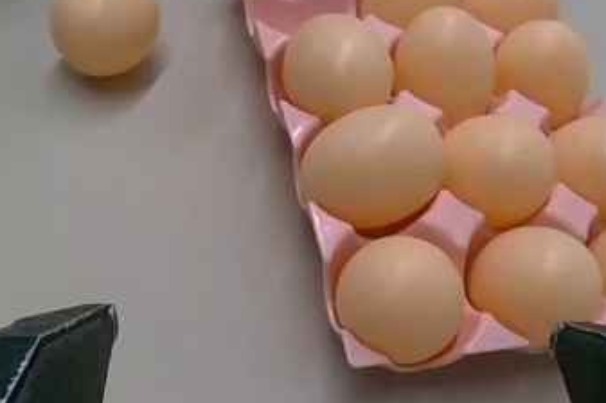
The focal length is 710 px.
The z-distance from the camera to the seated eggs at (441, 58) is 26 centimeters.
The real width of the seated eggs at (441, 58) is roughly 4 centimeters.
